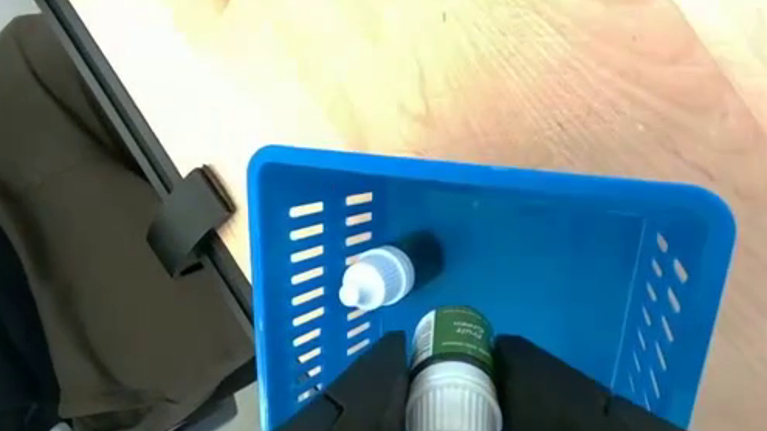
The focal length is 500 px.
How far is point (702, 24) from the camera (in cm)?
12.7
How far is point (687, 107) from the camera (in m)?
0.134
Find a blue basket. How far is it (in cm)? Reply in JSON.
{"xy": [600, 262], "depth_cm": 15.6}
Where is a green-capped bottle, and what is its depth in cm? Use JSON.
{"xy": [447, 389], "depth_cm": 8.6}
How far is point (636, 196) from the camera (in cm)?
9.3
